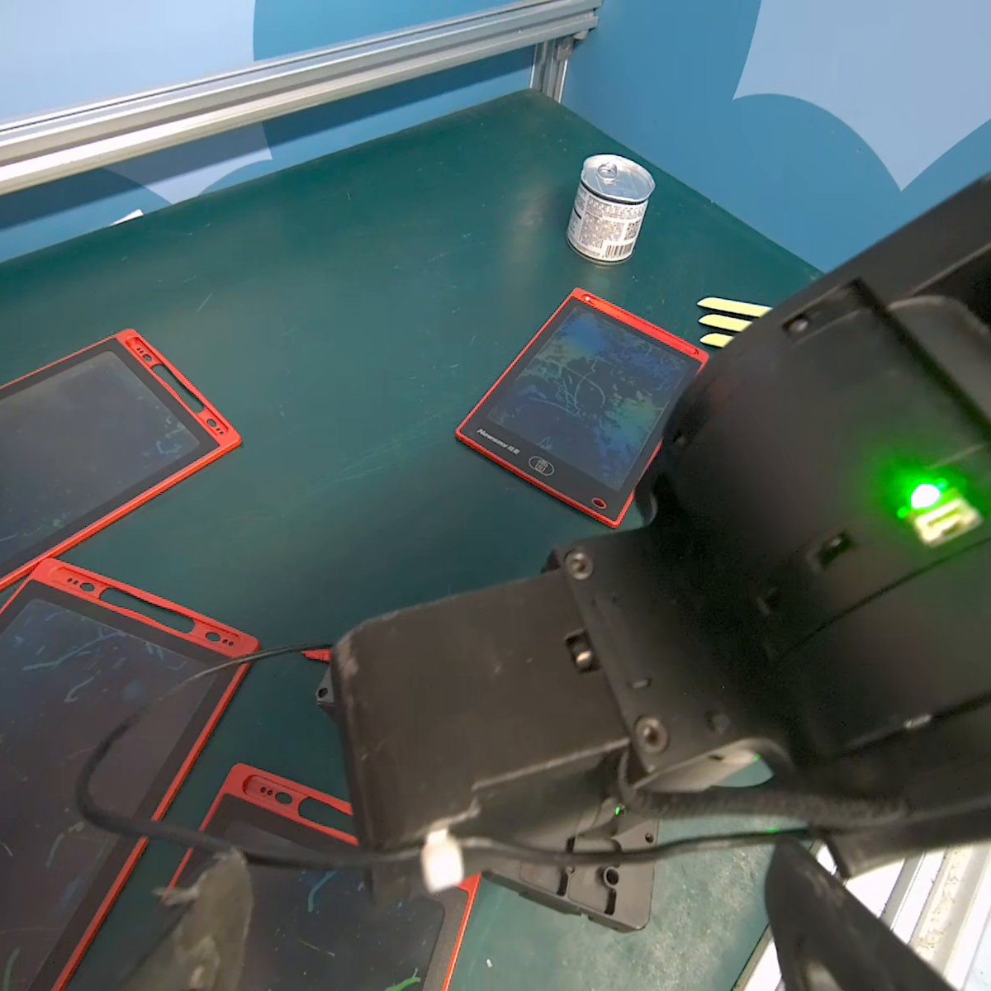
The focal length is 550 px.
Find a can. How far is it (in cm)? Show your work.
Location: (615, 183)
Edge pixels: (576, 198), (642, 220)
Apparent span = √((642 − 576)² + (220 − 198)²) = 70 px
Physical span ≈ 6.8 cm
Depth = focal length × physical span / apparent span = 550 × 6.8 / 70 = 53.4 cm
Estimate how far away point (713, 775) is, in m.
0.109
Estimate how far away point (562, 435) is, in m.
0.439
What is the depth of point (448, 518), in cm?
38.9
